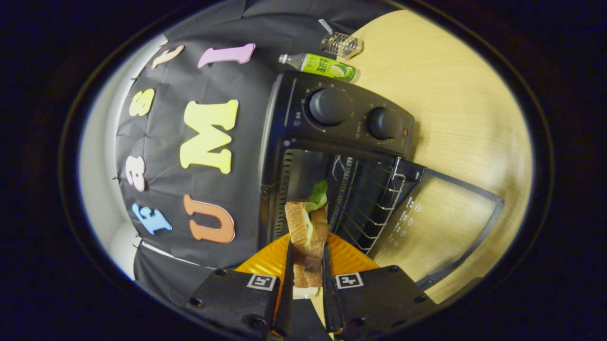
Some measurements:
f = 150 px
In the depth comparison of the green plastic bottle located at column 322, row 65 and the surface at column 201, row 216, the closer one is the green plastic bottle located at column 322, row 65.
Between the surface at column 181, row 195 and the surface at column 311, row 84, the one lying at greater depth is the surface at column 181, row 195.
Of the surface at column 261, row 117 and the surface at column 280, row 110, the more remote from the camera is the surface at column 261, row 117.
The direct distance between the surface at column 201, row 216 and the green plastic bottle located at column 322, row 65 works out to 33.2 inches.
